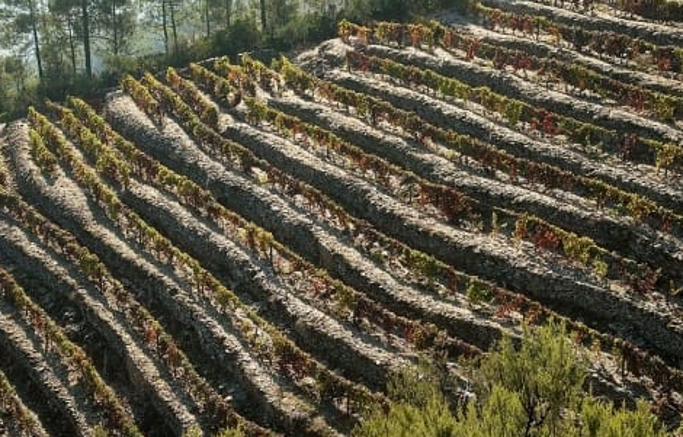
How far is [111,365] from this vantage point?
22.5 m

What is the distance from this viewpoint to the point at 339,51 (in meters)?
39.1

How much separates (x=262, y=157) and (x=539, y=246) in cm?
1228

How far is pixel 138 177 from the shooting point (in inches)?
1204

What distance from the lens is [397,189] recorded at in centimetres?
2641

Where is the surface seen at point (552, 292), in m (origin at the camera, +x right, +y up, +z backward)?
(5.77, -2.02, -21.14)

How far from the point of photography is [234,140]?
31.8 meters

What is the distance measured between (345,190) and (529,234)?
6788 mm

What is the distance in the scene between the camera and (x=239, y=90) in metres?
36.1

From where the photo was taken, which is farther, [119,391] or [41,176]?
[41,176]

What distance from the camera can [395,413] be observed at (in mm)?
13529

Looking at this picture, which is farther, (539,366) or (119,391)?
(119,391)

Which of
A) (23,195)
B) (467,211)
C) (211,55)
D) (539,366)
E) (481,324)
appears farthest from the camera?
(211,55)

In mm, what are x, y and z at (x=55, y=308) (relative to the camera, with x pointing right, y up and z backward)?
(-9593, -3032, -24890)

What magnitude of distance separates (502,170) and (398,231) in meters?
4.39

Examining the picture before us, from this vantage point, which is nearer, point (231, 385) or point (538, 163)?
point (231, 385)

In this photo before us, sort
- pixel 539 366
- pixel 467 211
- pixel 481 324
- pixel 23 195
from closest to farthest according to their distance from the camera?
pixel 539 366 → pixel 481 324 → pixel 467 211 → pixel 23 195

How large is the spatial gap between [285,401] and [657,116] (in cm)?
1671

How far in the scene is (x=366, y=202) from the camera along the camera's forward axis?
2590cm

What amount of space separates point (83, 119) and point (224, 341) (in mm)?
20398

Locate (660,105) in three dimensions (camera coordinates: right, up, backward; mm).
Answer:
(11034, 3940, -26877)

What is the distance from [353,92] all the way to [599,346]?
17.9 m

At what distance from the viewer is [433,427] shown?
12.0 metres
